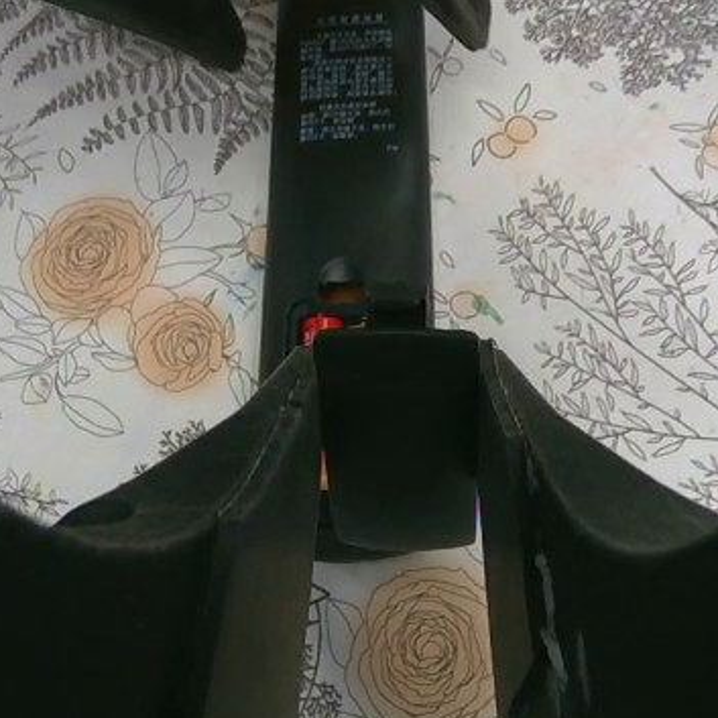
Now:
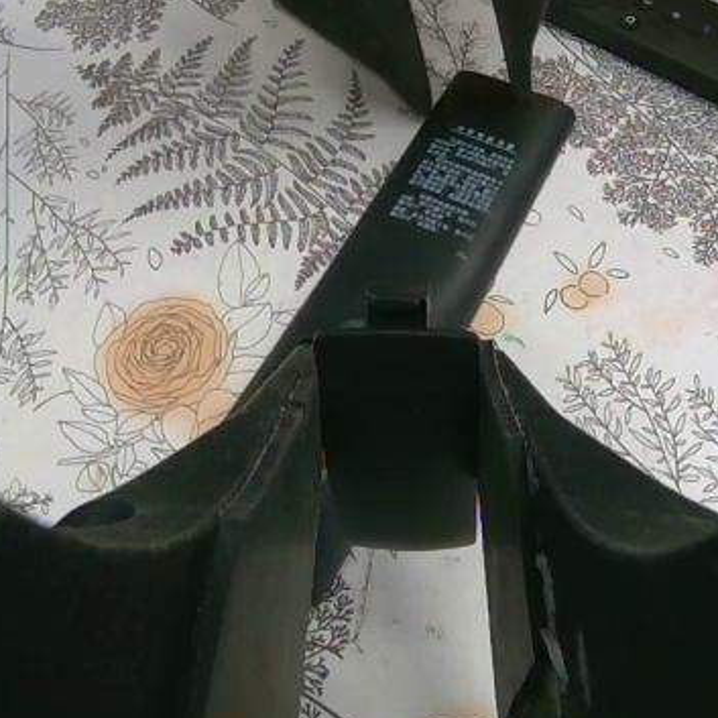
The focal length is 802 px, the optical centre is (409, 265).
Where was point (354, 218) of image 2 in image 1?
[268, 91]
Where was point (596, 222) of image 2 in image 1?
[519, 63]
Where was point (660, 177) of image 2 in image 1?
[582, 7]
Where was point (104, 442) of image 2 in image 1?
[43, 353]
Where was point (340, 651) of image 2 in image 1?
hidden
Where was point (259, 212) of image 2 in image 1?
[167, 97]
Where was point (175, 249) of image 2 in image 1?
[86, 147]
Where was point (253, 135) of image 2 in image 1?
hidden
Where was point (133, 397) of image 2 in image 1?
[65, 305]
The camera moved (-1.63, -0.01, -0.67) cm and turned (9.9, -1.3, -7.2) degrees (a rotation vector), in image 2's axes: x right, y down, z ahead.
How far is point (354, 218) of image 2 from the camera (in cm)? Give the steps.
Same point in image 1: (268, 91)
Lens distortion: small
Corrected for the turn = (268, 91) rotated by (-9.9, 1.3, 7.2) degrees = (303, 218)
Disparity in x = 303 - 354 = -51 px
Pixels from centre = 303 - 409 = -106 px
Depth = (focal length · move right - pixels from centre · move ahead) / disparity = (802 · (-1.63) - (-106) · (-0.67)) / (-51) = (-1307.26 - 71.02) / (-51) = -1378.28 / (-51) = 27.0 cm
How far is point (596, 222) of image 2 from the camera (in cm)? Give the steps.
Same point in image 1: (519, 63)
Lens distortion: small
Corrected for the turn = (519, 63) rotated by (-9.9, 1.3, 7.2) degrees = (550, 221)
Disparity in x = 550 - 596 = -46 px
Pixels from centre = 550 - 409 = 141 px
Depth = (focal length · move right - pixels from centre · move ahead) / disparity = (802 · (-1.63) - 141 · (-0.67)) / (-46) = (-1307.26 - (-94.47)) / (-46) = -1212.79 / (-46) = 26.4 cm
